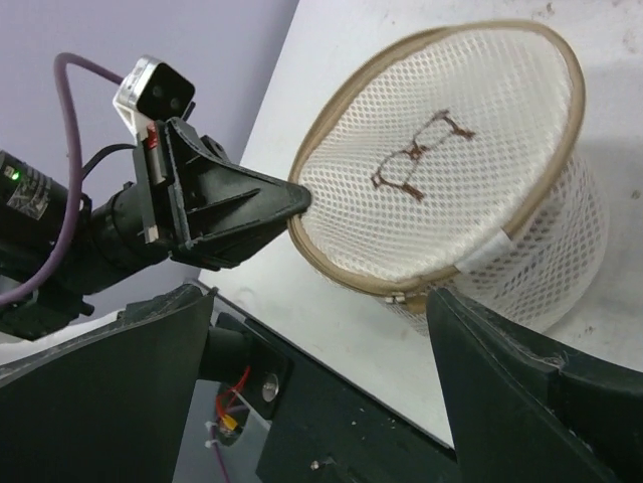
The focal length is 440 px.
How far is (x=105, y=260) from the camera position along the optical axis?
1.026ft

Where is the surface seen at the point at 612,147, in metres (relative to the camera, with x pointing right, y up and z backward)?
(0.190, 0.061, -0.280)

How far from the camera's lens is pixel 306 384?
0.445 meters

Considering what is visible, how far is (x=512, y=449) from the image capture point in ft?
0.279

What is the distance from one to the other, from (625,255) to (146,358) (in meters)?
0.272

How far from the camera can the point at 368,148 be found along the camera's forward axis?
252mm

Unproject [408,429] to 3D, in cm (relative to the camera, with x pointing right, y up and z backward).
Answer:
(6.8, -14.6, -33.8)

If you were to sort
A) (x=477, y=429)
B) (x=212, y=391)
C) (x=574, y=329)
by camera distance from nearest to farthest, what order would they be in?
(x=477, y=429), (x=574, y=329), (x=212, y=391)

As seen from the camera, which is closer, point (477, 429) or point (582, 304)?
point (477, 429)

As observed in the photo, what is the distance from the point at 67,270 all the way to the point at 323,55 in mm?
480

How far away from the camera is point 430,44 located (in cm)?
24.4

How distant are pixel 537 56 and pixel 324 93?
0.437 m

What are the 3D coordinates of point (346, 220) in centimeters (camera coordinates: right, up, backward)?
(1.4, 1.1, -24.1)

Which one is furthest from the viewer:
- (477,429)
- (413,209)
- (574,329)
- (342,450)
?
(342,450)

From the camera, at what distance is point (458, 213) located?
0.198 metres

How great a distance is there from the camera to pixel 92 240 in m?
0.308

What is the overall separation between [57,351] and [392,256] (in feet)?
0.500

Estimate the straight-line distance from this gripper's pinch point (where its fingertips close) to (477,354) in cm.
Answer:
6.1

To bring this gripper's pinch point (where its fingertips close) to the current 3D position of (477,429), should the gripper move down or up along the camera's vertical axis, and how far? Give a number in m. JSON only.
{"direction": "down", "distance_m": 0.028}

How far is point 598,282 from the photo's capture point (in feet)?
0.865

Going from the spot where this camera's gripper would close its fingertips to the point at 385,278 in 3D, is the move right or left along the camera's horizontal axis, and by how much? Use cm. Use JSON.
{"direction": "right", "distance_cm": 3.2}

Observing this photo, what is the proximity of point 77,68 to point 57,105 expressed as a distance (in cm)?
6.3

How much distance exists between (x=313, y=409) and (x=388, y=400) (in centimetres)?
9.5

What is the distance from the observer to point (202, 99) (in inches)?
30.01

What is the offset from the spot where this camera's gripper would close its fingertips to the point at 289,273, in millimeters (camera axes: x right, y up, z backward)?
(-37, -21, -386)

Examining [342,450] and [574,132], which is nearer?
[574,132]
